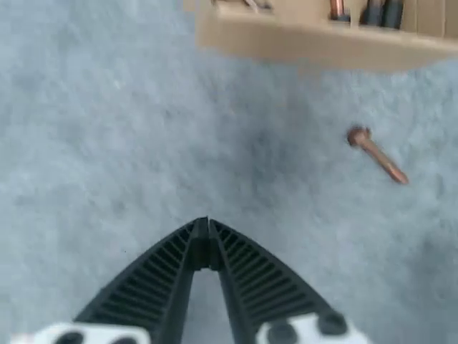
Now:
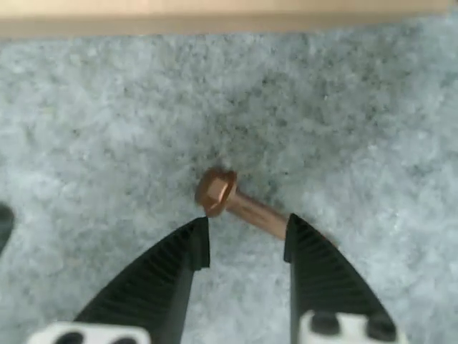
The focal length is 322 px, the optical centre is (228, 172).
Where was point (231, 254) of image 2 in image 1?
[359, 178]
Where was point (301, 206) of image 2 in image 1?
[392, 155]
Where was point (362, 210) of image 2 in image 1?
[419, 160]
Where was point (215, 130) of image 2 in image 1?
[356, 110]
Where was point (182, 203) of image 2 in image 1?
[339, 146]
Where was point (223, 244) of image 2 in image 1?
[356, 172]
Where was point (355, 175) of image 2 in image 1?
[415, 140]
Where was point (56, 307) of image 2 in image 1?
[270, 201]
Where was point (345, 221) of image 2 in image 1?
[411, 166]
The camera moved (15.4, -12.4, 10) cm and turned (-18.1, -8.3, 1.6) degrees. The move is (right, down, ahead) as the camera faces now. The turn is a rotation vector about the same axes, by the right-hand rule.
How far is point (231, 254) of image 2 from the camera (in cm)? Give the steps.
Same point in image 1: (359, 178)
Lens distortion: small
Without the rotation = (359, 178) rotated by (18.1, 8.3, -1.6) degrees = (425, 65)
Shift in x = 425 - 231 = 194 px
Pixels from centre = 425 - 228 = 197 px
Depth = (focal length · move right - pixels from centre · move ahead) / shift = (322 · 15.4 - 197 · 10) / 194 = (4958.8 - 1970) / 194 = 2988.8 / 194 = 15.4 cm
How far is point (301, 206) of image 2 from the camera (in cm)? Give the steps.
Same point in image 1: (392, 155)
Lens distortion: small
Without the rotation = (392, 155) rotated by (18.1, 8.3, -1.6) degrees = (470, 34)
Shift in y = 34 - 206 = -172 px
Pixels from centre = 34 - 172 = -138 px
Depth = (focal length · move down - pixels from centre · move ahead) / shift = (322 · (-12.4) - (-138) · 10) / (-172) = (-3992.8 - (-1380)) / (-172) = -2612.8 / (-172) = 15.2 cm
